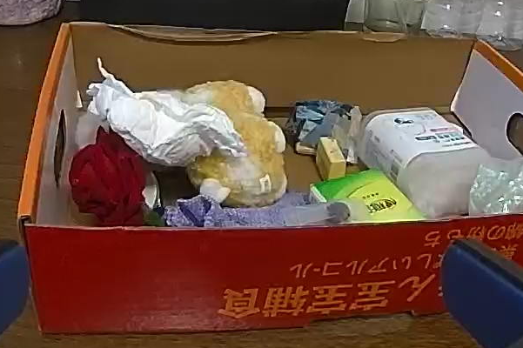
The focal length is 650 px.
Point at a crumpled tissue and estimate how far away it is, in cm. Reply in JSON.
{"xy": [167, 123], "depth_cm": 33.8}
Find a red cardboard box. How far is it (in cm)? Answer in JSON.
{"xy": [293, 291], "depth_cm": 30.0}
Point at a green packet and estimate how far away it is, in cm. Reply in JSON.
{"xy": [367, 199], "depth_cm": 37.8}
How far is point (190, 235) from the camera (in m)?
0.273
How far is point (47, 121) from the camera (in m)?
0.341
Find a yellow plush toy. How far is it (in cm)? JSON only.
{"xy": [241, 151], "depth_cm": 34.8}
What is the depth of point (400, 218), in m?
0.364
